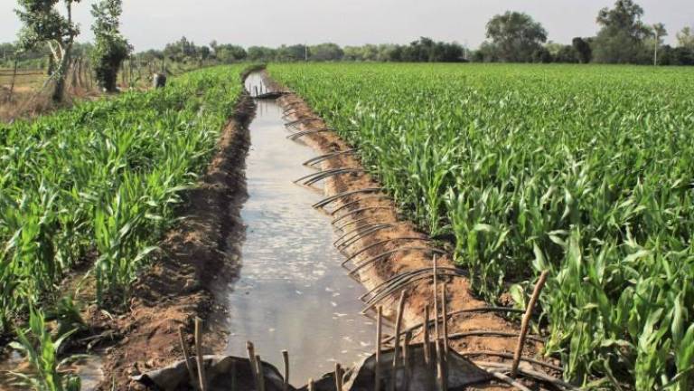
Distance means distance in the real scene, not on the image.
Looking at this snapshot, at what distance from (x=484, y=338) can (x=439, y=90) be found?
16.4m

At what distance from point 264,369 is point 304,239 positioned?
13.1 feet

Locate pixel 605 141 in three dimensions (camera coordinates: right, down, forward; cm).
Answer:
(299, -62, 789)

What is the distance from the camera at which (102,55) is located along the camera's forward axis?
89.2 feet

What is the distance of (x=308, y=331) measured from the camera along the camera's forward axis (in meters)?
4.99

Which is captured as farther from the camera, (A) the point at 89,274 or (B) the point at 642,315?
(A) the point at 89,274

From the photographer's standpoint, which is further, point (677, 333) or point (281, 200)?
point (281, 200)

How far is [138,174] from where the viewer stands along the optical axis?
22.6 feet

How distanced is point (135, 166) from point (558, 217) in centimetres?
491

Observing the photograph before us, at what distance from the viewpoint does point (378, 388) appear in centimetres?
309

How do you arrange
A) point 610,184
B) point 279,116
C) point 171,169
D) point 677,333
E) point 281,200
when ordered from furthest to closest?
point 279,116, point 281,200, point 171,169, point 610,184, point 677,333

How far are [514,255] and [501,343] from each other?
899mm

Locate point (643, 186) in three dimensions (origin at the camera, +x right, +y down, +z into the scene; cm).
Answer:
(221, -6, 509)

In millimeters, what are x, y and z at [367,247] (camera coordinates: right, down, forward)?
(184, 470, 6188)

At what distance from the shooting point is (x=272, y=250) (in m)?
7.03

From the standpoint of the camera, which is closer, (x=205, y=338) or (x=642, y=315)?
(x=642, y=315)

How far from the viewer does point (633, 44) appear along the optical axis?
242ft

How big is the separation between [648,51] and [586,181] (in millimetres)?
72486

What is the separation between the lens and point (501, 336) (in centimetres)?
420

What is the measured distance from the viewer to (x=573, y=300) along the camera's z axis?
3803 mm

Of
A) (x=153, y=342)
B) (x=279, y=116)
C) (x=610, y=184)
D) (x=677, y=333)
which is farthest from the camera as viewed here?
(x=279, y=116)

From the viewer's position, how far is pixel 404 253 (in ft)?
20.3

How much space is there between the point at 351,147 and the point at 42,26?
16.9 metres
